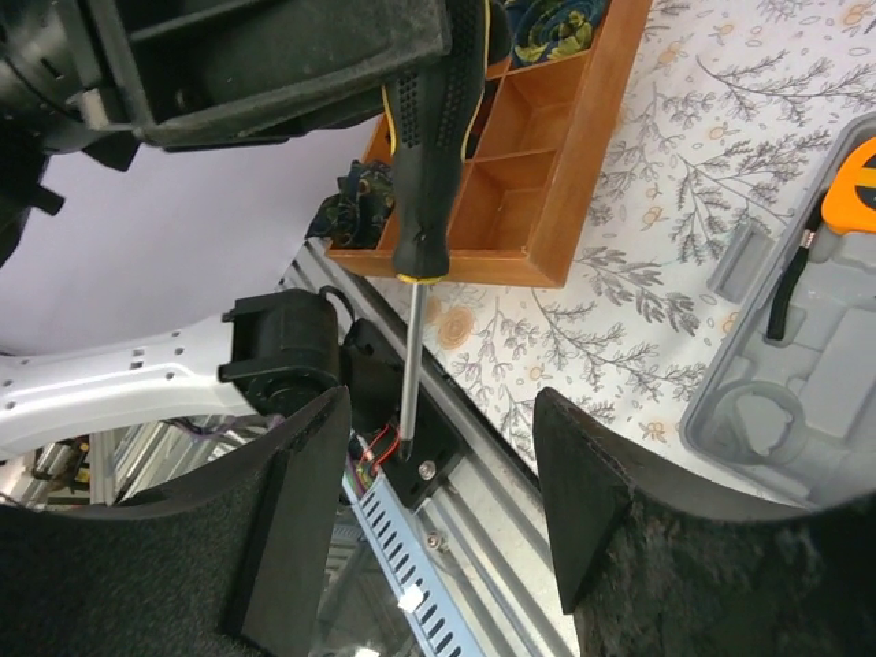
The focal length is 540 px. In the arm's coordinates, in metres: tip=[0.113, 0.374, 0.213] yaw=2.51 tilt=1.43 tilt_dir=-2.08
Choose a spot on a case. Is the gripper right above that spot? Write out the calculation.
Case: at (780, 414)
Going straight down, the gripper lands at: (697, 509)
Error right in the image: about 0.053 m
Error up in the image: about 0.038 m
Image right, in the arm's axes = (cos(yaw), sin(yaw)) = (cos(2.51), sin(2.51)) = (-0.807, 0.590)
Image up, in the arm's axes = (-sin(yaw), cos(yaw)) = (-0.590, -0.807)
Move = error right * image right + error up * image up = 0.053 * (-0.807, 0.590) + 0.038 * (-0.590, -0.807) = (-0.065, 0.001) m
Target = tip + move = (0.113, 0.374) + (-0.065, 0.001) = (0.048, 0.375) m
Length of the move = sqrt((-0.065)^2 + 0.001^2) = 0.065 m
Lined up (within 0.02 m)? 0.065 >= 0.02, so no
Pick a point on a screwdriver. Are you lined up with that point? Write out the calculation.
Screwdriver: at (433, 103)
Going straight down, the gripper lands at: (697, 509)
Error right in the image: about 0.037 m (as if seen from straight overhead; perspective puts the point's pixel left of the landing spot)
Error up in the image: about 0.052 m
Image right, in the arm's axes = (cos(yaw), sin(yaw)) = (cos(2.51), sin(2.51)) = (-0.807, 0.590)
Image up, in the arm's axes = (-sin(yaw), cos(yaw)) = (-0.590, -0.807)
Move = error right * image right + error up * image up = 0.037 * (-0.807, 0.590) + 0.052 * (-0.590, -0.807) = (-0.061, -0.020) m
Target = tip + move = (0.113, 0.374) + (-0.061, -0.020) = (0.052, 0.354) m
Length of the move = sqrt((-0.061)^2 + (-0.020)^2) = 0.064 m
Lined up (within 0.02 m)? 0.064 >= 0.02, so no
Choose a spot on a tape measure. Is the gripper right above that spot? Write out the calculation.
Tape measure: at (850, 201)
Going straight down, the gripper lands at: (697, 509)
Error right in the image: about 0.113 m
Error up in the image: about 0.128 m
Image right, in the arm's axes = (cos(yaw), sin(yaw)) = (cos(2.51), sin(2.51)) = (-0.807, 0.590)
Image up, in the arm's axes = (-sin(yaw), cos(yaw)) = (-0.590, -0.807)
Move = error right * image right + error up * image up = 0.113 * (-0.807, 0.590) + 0.128 * (-0.590, -0.807) = (-0.167, -0.037) m
Target = tip + move = (0.113, 0.374) + (-0.167, -0.037) = (-0.054, 0.337) m
Length of the move = sqrt((-0.167)^2 + (-0.037)^2) = 0.171 m
Lined up (within 0.02 m)? 0.171 >= 0.02, so no
